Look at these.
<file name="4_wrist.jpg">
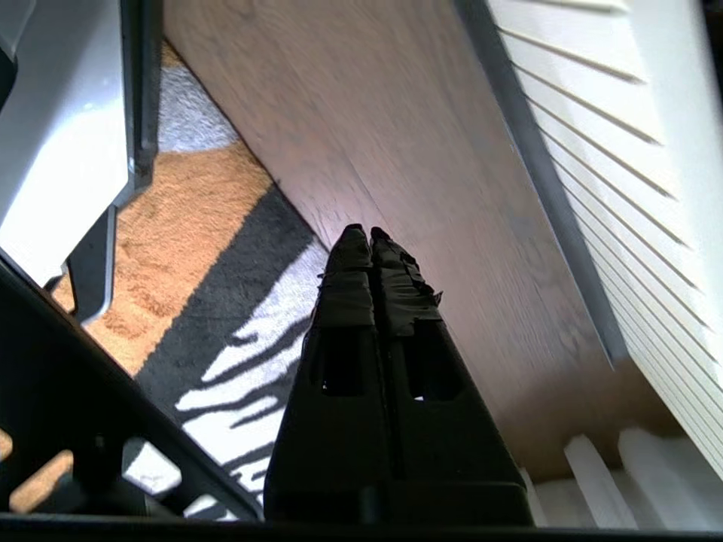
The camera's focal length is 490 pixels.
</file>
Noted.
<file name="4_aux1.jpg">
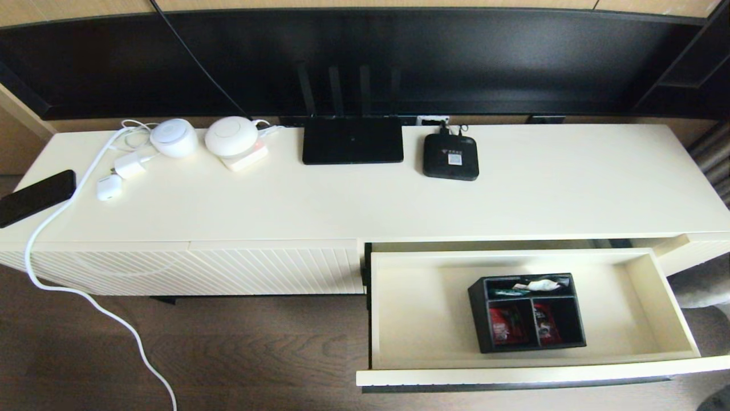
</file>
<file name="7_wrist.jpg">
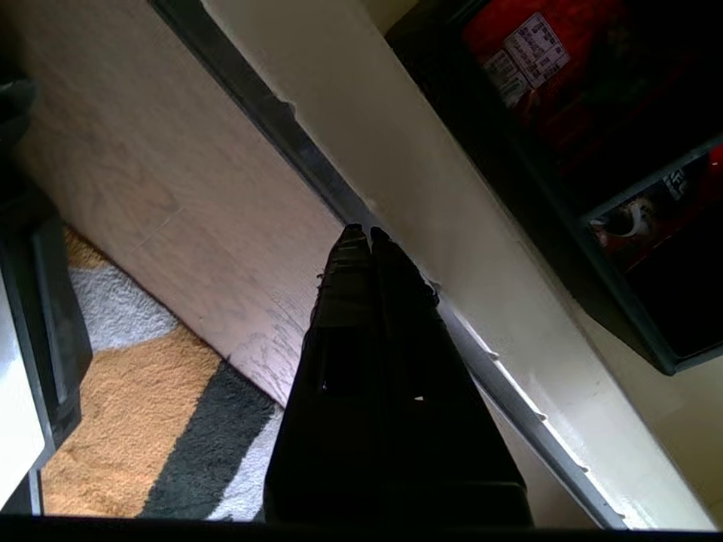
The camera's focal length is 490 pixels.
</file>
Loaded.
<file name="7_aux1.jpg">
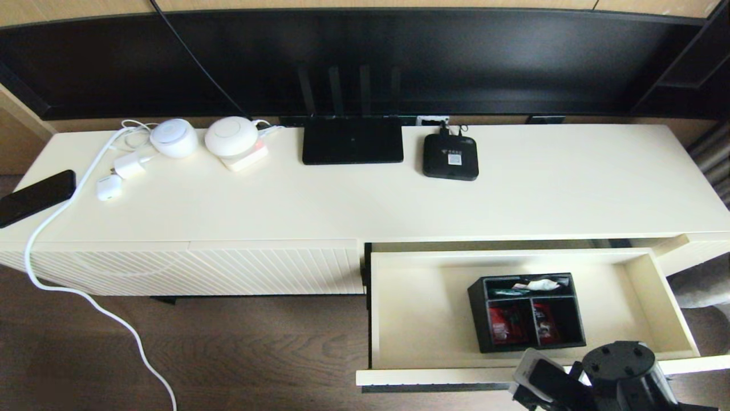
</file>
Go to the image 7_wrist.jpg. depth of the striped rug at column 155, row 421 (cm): 55.0
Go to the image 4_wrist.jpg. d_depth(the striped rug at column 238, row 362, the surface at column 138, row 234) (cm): 11.0
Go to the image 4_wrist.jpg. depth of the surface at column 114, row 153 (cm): 31.7
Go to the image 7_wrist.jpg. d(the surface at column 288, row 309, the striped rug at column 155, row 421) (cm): 20.8
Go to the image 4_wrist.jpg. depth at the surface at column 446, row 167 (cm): 59.3
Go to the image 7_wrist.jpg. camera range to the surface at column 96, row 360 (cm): 51.2
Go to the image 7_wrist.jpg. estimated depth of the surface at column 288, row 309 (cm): 54.3
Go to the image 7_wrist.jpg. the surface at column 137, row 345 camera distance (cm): 51.5
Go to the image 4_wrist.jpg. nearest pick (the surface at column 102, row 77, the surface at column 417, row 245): surface at column 102, row 77
